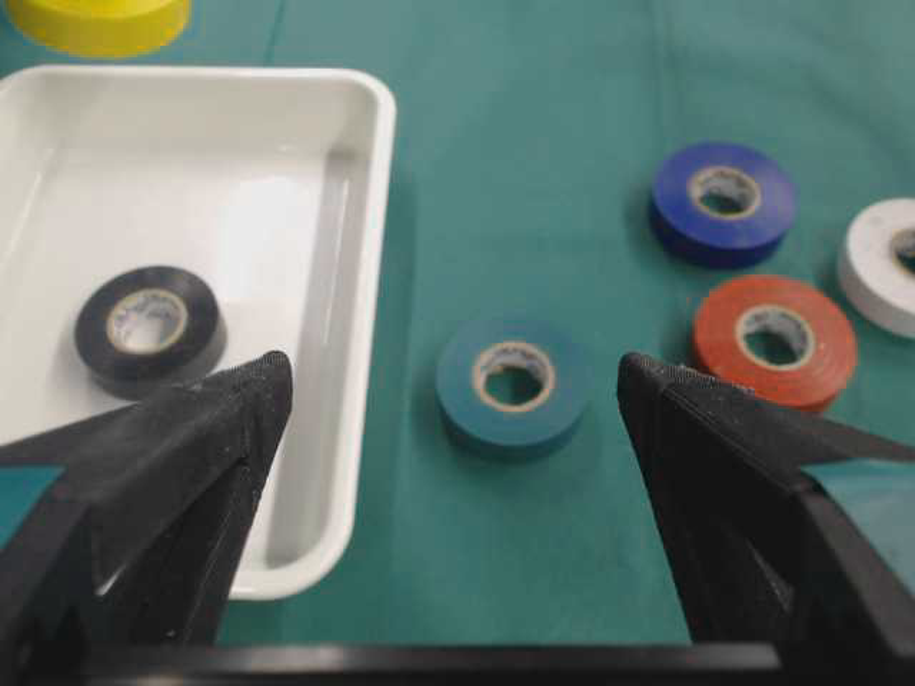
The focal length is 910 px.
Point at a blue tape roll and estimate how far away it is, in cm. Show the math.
Position in the image: (732, 236)
Opposite edges: (651, 205), (794, 205)
Span in pixels = 794 - 651 = 143 px
Physical span: about 7.5 cm
Distance from the camera = focal length * physical span / span in pixels = 910 * 7.5 / 143 = 47.7 cm
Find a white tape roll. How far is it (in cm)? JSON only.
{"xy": [878, 253], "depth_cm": 45.8}
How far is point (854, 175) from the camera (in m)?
0.512
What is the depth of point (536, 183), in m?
0.509
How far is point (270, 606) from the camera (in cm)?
37.6
